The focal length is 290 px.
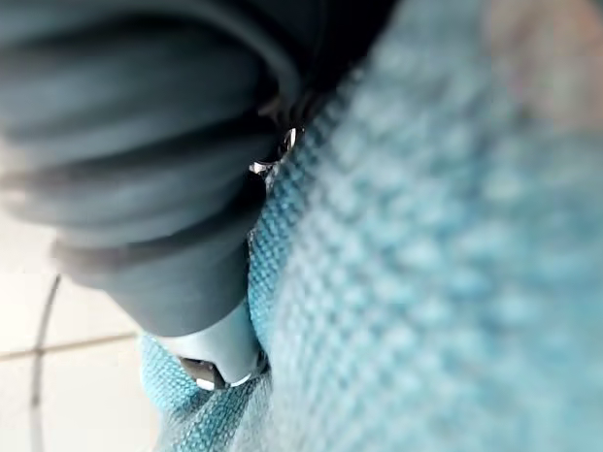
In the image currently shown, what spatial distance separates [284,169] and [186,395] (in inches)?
3.43

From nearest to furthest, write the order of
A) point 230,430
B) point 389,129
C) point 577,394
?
point 577,394, point 389,129, point 230,430

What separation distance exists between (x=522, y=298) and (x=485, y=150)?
0.060 ft

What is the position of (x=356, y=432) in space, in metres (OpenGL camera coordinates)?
(0.011, -0.041, -0.057)

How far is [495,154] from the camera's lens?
1.43 inches

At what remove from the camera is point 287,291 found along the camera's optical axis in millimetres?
73

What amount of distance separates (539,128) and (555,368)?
26 mm

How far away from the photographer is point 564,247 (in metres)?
0.030

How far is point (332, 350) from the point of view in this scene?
61 mm

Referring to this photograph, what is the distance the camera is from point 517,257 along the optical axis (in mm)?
35

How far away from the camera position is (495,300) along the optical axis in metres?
0.036

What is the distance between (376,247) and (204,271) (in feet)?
0.137

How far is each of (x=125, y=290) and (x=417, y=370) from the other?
0.202 ft

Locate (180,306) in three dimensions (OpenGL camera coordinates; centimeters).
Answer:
(-3.1, -2.1, -7.5)

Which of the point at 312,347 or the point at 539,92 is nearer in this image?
the point at 539,92

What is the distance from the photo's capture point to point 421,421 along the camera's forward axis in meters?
0.048

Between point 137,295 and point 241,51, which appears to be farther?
point 137,295

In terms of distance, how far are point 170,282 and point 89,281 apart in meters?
0.016

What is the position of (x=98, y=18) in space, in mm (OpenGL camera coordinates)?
(-24, 25, -35)

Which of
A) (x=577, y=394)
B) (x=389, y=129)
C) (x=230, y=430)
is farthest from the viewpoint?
(x=230, y=430)

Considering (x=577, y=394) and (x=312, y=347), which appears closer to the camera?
(x=577, y=394)

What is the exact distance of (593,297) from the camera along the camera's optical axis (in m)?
0.029

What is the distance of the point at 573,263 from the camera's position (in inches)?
1.17
